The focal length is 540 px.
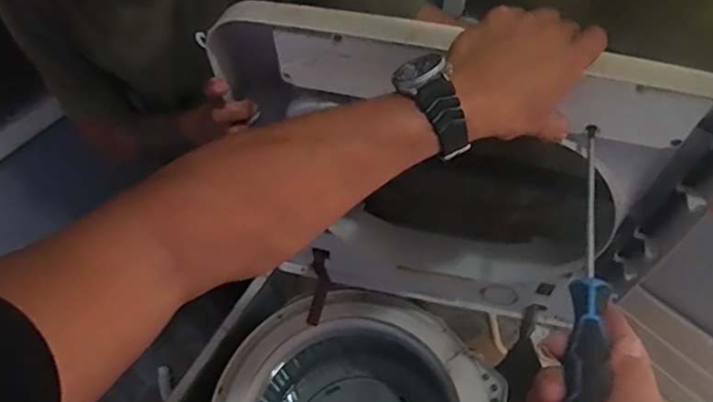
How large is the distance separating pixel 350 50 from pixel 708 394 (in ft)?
4.522

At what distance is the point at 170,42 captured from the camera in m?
0.626

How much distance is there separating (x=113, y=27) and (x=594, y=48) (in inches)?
19.49

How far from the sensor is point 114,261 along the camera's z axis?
314 millimetres

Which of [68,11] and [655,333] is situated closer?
[68,11]

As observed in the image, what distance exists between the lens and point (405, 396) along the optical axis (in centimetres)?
121.4

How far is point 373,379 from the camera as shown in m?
1.231

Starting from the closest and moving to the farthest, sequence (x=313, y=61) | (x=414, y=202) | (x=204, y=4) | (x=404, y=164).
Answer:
(x=404, y=164) → (x=313, y=61) → (x=204, y=4) → (x=414, y=202)

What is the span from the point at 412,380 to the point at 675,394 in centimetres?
75.3

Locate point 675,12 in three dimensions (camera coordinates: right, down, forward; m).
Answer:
(0.556, -0.329, 0.913)

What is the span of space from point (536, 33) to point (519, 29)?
0.043 ft

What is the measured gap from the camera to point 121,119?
27.62 inches

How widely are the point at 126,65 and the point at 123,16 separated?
67 millimetres

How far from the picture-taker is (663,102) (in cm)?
42.7

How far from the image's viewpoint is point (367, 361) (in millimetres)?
1245

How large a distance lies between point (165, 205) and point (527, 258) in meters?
0.544

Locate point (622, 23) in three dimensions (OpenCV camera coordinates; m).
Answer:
(0.494, -0.329, 0.976)

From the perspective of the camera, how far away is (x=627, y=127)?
0.461 metres

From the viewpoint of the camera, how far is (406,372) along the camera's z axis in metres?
1.236

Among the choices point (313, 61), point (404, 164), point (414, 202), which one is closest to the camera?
point (404, 164)

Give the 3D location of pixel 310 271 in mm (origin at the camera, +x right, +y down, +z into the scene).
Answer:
(-73, 114, 869)

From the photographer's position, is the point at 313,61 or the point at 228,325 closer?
the point at 313,61

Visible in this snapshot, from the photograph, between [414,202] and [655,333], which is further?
[655,333]
